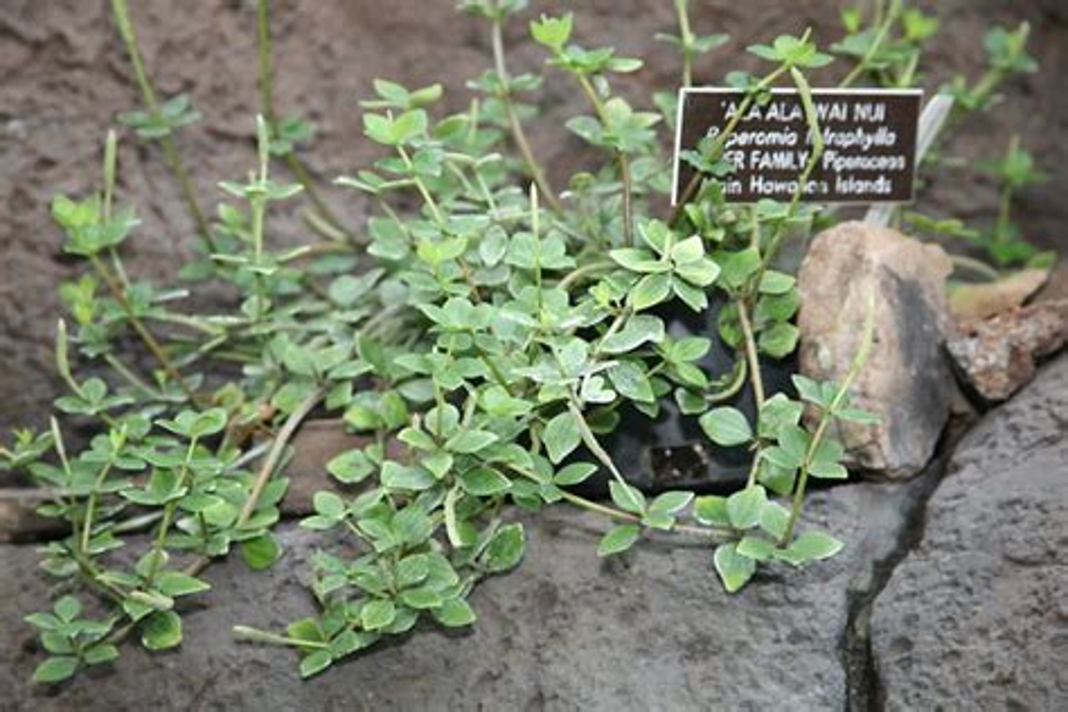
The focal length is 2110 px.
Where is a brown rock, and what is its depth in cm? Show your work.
Location: (895, 345)
Endpoints: (855, 224), (909, 476)
Apparent span = sqrt((909 - 855)^2 + (476 - 224)^2) = 258 px
True span: about 10.5 cm
Depth = focal length * true span / apparent span = 2110 * 10.5 / 258 = 85.9 cm
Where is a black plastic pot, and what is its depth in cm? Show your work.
Location: (683, 433)
Endpoints: (647, 490), (726, 300)
Apparent span = sqrt((726 - 647)^2 + (490 - 300)^2) = 206 px
True span: about 8.2 cm
Depth = focal length * true span / apparent span = 2110 * 8.2 / 206 = 84.0 cm
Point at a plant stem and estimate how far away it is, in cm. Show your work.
Location: (830, 415)
Endpoints: (780, 546), (873, 291)
Apparent span = sqrt((873 - 780)^2 + (546 - 291)^2) = 271 px
True span: about 10.2 cm
Depth = focal length * true span / apparent span = 2110 * 10.2 / 271 = 79.4 cm
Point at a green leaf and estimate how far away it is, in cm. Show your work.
Location: (634, 334)
Endpoints: (600, 350), (663, 323)
Apparent span = sqrt((663 - 600)^2 + (350 - 323)^2) = 69 px
True span: about 2.6 cm
Depth = focal length * true span / apparent span = 2110 * 2.6 / 69 = 79.5 cm
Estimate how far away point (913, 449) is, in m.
0.848
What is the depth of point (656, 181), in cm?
89.7
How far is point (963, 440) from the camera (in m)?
0.862
